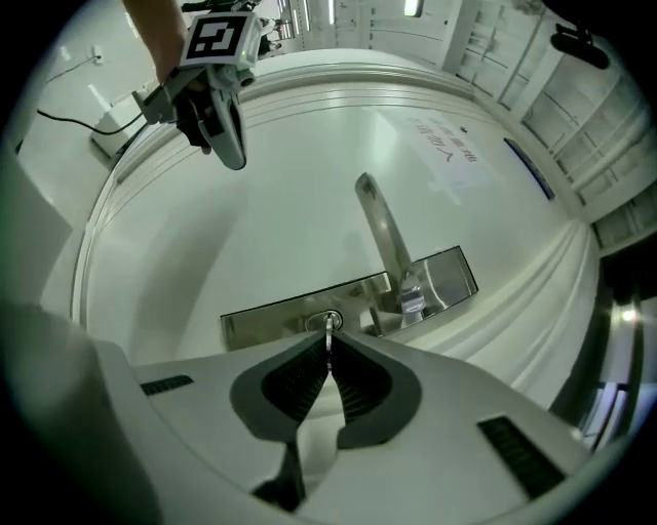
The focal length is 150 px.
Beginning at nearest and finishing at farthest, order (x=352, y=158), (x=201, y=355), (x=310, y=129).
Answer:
(x=201, y=355) → (x=352, y=158) → (x=310, y=129)

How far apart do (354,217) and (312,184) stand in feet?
0.296

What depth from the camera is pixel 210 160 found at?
27.6 centimetres

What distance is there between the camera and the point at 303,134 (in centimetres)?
27.9

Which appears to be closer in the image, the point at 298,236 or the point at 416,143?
the point at 298,236

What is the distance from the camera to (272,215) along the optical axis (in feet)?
0.717

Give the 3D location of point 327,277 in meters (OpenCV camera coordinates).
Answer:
(-0.002, 0.023, 0.191)

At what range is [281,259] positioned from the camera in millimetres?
199

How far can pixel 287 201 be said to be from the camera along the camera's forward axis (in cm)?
22.5

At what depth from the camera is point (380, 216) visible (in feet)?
0.445

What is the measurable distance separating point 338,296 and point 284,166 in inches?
9.43

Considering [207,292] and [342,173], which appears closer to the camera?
[207,292]

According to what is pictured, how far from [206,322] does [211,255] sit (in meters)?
0.099

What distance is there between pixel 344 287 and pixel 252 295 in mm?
119

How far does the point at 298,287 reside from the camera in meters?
0.188

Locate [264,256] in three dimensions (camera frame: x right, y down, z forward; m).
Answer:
(-0.089, -0.003, 0.201)

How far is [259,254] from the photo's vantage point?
0.662 ft

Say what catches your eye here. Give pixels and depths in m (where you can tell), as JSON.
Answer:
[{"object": "small metal key", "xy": [329, 328]}, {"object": "plate", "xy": [277, 309], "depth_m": 0.175}]
